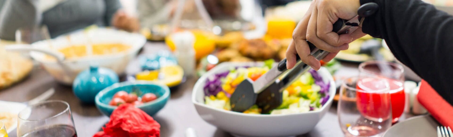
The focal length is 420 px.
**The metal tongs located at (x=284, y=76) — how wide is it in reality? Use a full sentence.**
The width of the metal tongs located at (x=284, y=76) is 3.8 centimeters.

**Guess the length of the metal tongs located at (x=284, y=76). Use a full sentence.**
Measured end to end, the metal tongs located at (x=284, y=76) are approximately 29.3 centimeters.

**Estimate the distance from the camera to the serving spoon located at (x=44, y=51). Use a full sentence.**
Seen from the camera, the serving spoon located at (x=44, y=51) lies at a depth of 86.1 centimeters.

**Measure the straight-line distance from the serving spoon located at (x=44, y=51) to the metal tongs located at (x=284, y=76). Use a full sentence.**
distance from the serving spoon located at (x=44, y=51) to the metal tongs located at (x=284, y=76) is roughly 50.0 centimeters

